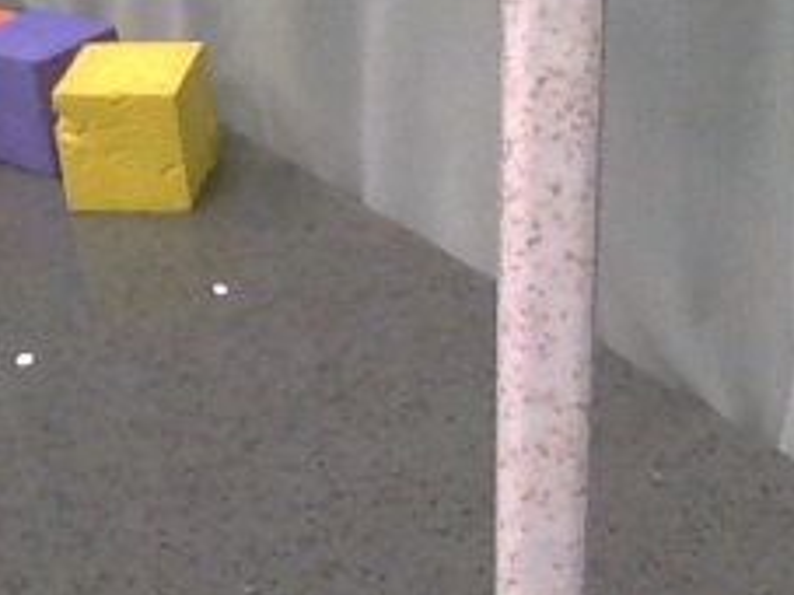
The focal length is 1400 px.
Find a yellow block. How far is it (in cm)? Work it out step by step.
Position in the image: (141, 134)
Edges: (136, 43), (136, 211)
Size in the image = 211 − 43 = 168 px
Real size ≈ 7.9 cm
Distance from the camera = focal length × real size ÷ size in the image = 1400 × 7.9 ÷ 168 = 65.8 cm
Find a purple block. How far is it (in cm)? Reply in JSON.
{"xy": [15, 57], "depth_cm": 65.7}
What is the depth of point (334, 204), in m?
0.66
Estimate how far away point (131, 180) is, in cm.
64.3
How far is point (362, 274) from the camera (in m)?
0.60
